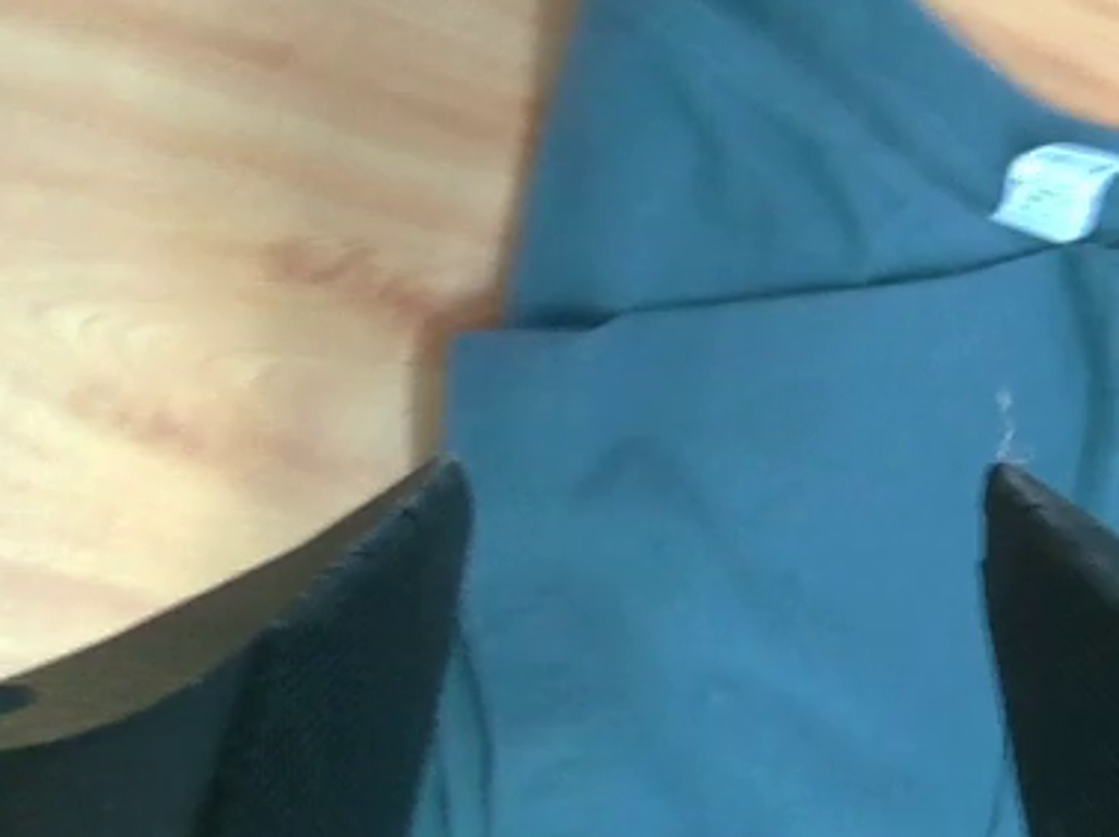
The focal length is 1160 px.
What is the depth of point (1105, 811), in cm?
9.9
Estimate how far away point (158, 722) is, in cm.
7.0
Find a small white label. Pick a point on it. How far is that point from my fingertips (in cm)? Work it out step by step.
Where the fingertips would meet: at (720, 500), depth: about 14.9 cm
Small white label: at (1067, 188), depth: about 30.2 cm
Forward = object depth - fingertip depth = 30.2 - 14.9 = 15.3 cm
Right of the fingertips: about 8.9 cm
Down from the fingertips: about -6.0 cm
Straight-line distance = sqrt(forward^2 + right^2 + down^2) = sqrt(15.3^2 + 8.9^2 + (-6.0)^2) = 18.7 cm
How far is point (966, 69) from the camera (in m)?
0.289
